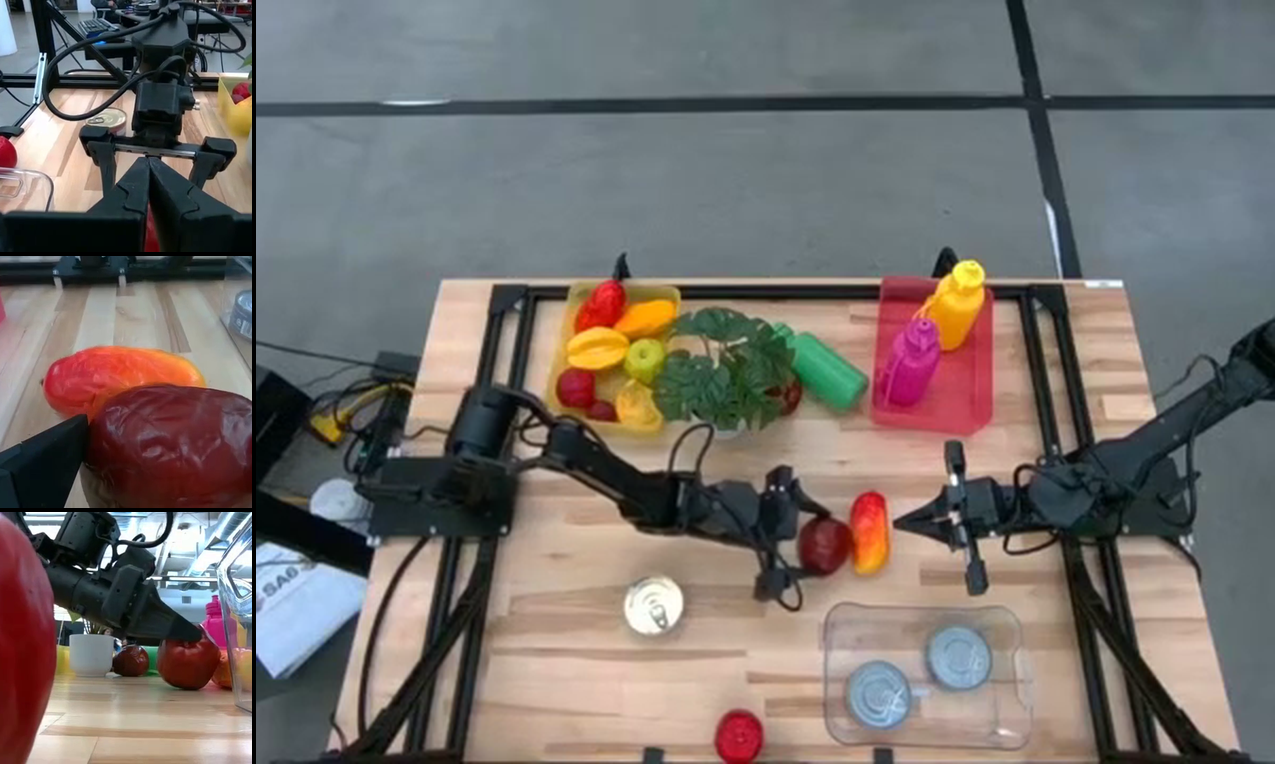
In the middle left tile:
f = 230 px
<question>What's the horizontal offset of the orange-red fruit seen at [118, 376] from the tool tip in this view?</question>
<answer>3.4cm to the left</answer>
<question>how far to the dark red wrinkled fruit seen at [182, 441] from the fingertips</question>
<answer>Roughly 3.0cm</answer>
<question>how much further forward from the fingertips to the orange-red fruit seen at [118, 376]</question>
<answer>Roughly 4.3cm</answer>
